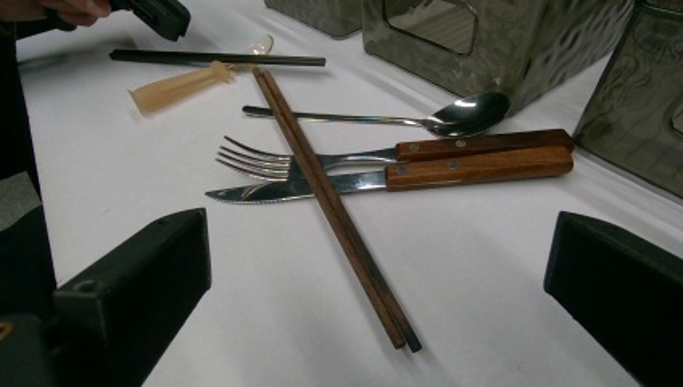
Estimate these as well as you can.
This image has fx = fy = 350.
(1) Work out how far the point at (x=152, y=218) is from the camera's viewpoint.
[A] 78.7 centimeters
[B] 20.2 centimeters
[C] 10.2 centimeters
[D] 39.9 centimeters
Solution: [B]
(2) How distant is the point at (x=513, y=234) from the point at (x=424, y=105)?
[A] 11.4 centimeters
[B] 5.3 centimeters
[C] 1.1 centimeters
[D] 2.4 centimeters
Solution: [A]
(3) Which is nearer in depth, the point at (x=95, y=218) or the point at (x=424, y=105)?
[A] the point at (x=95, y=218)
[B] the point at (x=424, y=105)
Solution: [A]
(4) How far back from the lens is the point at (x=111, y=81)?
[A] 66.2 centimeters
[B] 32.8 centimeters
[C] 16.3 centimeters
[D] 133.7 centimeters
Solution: [B]
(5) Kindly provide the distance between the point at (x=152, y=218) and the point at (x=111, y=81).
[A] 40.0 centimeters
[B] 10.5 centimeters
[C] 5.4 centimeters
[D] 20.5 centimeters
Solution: [D]
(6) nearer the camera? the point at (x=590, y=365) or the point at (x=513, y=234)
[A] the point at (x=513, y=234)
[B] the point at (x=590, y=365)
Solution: [B]
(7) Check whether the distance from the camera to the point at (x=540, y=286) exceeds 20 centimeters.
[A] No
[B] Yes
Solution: [A]
